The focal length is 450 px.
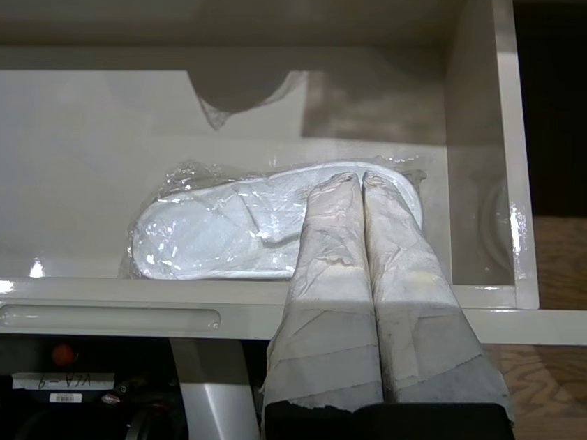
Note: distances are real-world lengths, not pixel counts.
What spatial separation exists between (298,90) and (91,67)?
8.59 inches

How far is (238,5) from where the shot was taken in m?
0.40

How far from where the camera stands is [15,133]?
18.49 inches

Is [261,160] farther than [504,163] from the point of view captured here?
Yes

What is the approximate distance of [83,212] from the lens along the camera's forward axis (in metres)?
0.45

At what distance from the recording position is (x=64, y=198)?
0.45m

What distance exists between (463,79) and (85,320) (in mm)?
329

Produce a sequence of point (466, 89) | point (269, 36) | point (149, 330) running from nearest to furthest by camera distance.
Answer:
point (149, 330), point (466, 89), point (269, 36)

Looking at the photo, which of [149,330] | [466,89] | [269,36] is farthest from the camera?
[269,36]

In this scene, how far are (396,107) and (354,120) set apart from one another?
4.3 centimetres

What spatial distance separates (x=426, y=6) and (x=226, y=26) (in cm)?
18.9

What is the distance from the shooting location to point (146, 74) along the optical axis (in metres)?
0.47

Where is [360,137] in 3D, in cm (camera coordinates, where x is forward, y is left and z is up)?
(43.7, -6.8, 8.1)

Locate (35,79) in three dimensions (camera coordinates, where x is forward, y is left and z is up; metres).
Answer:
(0.480, 0.265, 0.146)

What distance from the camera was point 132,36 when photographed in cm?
46.2

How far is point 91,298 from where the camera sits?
221 mm

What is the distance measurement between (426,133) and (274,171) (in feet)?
0.50

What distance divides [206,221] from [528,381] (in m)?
0.60

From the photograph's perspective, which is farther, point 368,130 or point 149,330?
point 368,130

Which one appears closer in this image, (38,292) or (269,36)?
(38,292)

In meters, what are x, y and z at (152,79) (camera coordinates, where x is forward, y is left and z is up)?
(0.472, 0.143, 0.145)

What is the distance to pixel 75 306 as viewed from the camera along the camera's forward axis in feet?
0.73

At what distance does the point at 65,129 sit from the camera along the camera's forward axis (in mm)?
467
